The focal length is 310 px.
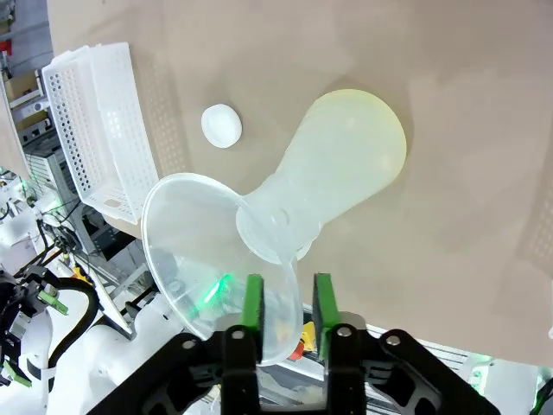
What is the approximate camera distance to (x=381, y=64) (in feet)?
0.804

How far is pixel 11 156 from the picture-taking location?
1147 millimetres

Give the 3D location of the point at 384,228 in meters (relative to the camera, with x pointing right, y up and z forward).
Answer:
(0.119, -0.018, 0.332)

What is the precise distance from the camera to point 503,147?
0.729 feet

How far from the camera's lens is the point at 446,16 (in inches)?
7.61

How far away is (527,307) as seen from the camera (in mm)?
274

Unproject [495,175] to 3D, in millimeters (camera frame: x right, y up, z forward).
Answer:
(201, 35, 238)

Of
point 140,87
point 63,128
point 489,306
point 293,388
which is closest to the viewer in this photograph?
point 489,306

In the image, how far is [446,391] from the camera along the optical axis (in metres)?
0.075

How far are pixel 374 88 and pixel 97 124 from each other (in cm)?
51.6

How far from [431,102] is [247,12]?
0.666 ft

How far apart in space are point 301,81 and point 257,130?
8.3cm

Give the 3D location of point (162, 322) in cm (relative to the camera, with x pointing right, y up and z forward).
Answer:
(-26.8, -25.5, 66.7)

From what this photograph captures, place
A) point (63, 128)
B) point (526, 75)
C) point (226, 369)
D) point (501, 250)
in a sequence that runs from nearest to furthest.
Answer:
1. point (226, 369)
2. point (526, 75)
3. point (501, 250)
4. point (63, 128)

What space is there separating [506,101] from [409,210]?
0.150m

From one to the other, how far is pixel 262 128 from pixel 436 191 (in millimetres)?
200

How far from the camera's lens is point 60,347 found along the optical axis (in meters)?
0.435

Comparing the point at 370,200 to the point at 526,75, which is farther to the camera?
the point at 370,200

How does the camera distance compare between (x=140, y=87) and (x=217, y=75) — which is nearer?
(x=217, y=75)

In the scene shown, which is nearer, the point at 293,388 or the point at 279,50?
the point at 279,50

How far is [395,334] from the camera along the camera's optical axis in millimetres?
105

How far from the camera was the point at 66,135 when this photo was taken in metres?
0.493

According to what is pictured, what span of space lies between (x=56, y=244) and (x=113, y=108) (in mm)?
1740
